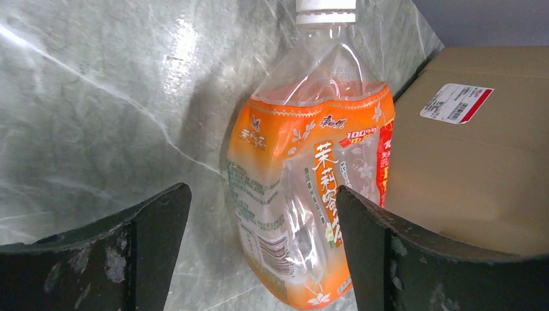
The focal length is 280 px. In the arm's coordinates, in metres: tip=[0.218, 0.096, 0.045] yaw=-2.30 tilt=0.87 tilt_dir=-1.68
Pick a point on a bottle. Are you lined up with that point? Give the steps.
Bottle: pixel (311, 162)
Spot straight below the gripper: (262, 190)
Offset right in the picture ≈ 0.037 m
Offset up in the picture ≈ 0.005 m
Picture right, in the arm's axes = (cos(yaw), sin(yaw)) = (cos(-2.30), sin(-2.30)) = (-0.666, -0.746)
Picture up, in the arm's axes = (-sin(yaw), cos(yaw)) = (0.746, -0.666)
Move = offset right · picture right + offset up · picture up = 0.037 · (-0.666, -0.746) + 0.005 · (0.746, -0.666) = (-0.021, -0.031) m
New position = tip + move = (0.218, 0.096) + (-0.021, -0.031) = (0.197, 0.065) m
Distance to move = √((-0.021)² + (-0.031)²) = 0.037 m
Lined up (within 0.02 m)? 0.037 ≥ 0.02, so no
